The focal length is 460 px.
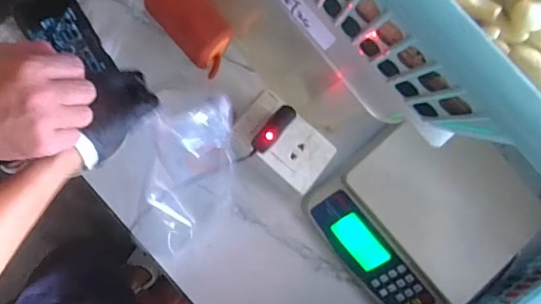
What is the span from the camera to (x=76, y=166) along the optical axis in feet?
1.38

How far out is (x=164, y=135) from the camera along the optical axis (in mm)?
476

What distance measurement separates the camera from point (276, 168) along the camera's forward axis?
560 mm

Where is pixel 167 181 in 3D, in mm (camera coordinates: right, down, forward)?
(-121, 35, 523)

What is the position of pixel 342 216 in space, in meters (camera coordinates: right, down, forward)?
(0.090, 0.083, 0.595)

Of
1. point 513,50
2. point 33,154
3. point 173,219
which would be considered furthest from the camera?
point 173,219

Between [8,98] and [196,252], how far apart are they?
0.32 metres

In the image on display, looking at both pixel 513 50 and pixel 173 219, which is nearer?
pixel 513 50

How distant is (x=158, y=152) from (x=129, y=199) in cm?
10.8

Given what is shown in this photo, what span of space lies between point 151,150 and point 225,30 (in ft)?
0.53

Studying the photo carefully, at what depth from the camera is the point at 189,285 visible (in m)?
0.58

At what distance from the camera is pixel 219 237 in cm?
59.5

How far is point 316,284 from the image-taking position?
0.62 metres

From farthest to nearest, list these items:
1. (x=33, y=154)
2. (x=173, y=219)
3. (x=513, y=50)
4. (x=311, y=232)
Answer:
1. (x=311, y=232)
2. (x=173, y=219)
3. (x=33, y=154)
4. (x=513, y=50)

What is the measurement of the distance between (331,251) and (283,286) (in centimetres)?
8.2

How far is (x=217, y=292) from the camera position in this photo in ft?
1.96

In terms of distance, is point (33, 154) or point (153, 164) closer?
point (33, 154)

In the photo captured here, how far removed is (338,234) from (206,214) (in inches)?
6.83

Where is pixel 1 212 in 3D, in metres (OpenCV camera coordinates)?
(-0.216, 0.048, 0.344)

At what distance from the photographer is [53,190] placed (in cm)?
40.6

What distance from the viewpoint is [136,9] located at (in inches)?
23.38

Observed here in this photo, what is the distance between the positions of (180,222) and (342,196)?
20.7 centimetres

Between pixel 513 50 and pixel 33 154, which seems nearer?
pixel 513 50
